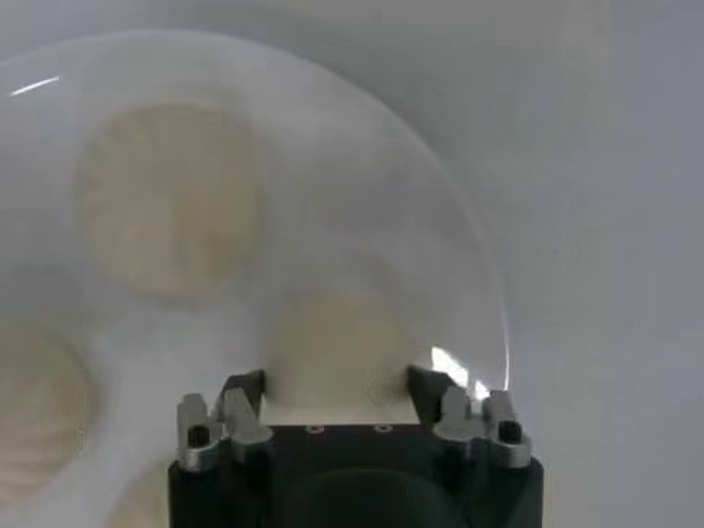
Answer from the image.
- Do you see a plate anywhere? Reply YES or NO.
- YES
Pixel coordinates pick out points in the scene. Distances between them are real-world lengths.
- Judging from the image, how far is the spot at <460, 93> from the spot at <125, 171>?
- 6.9 inches
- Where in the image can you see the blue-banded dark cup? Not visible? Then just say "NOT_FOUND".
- NOT_FOUND
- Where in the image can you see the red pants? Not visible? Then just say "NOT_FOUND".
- NOT_FOUND
